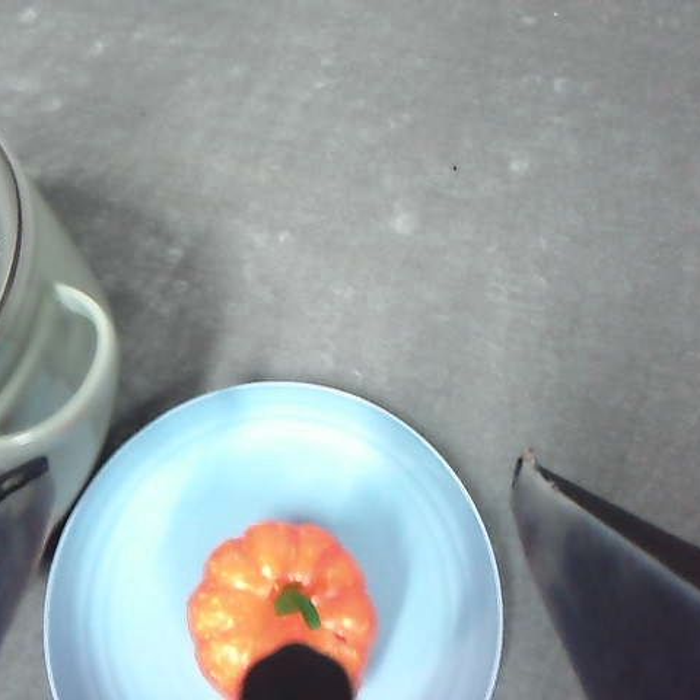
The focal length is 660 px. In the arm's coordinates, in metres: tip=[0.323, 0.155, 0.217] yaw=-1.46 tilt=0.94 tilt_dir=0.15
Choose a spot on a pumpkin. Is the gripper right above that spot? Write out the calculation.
Pumpkin: at (280, 607)
Spot straight below the gripper: (298, 615)
Error right in the image ≈ -0.007 m
Error up in the image ≈ 0.003 m
Image right, in the arm's axes = (cos(yaw), sin(yaw)) = (cos(-1.46), sin(-1.46)) = (0.111, -0.994)
Image up, in the arm's axes = (-sin(yaw), cos(yaw)) = (0.994, 0.111)
Move = error right × image right + error up × image up = -0.007 × (0.111, -0.994) + 0.003 × (0.994, 0.111) = (0.002, 0.007) m
Target = tip + move = (0.323, 0.155) + (0.002, 0.007) = (0.325, 0.162) m
Distance to move = √(0.002² + 0.007²) = 0.007 m
Lined up (within 0.02 m)? 0.007 < 0.02, so yes
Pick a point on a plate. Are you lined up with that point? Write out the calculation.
Plate: at (406, 481)
Spot straight below the gripper: (298, 615)
Error right in the image ≈ 0.053 m
Error up in the image ≈ 0.071 m
Image right, in the arm's axes = (cos(yaw), sin(yaw)) = (cos(-1.46), sin(-1.46)) = (0.111, -0.994)
Image up, in the arm's axes = (-sin(yaw), cos(yaw)) = (0.994, 0.111)
Move = error right × image right + error up × image up = 0.053 × (0.111, -0.994) + 0.071 × (0.994, 0.111) = (0.076, -0.045) m
Target = tip + move = (0.323, 0.155) + (0.076, -0.045) = (0.399, 0.110) m
Distance to move = √(0.076² + (-0.045)²) = 0.088 m
Lined up (within 0.02 m)? 0.088 ≥ 0.02, so no
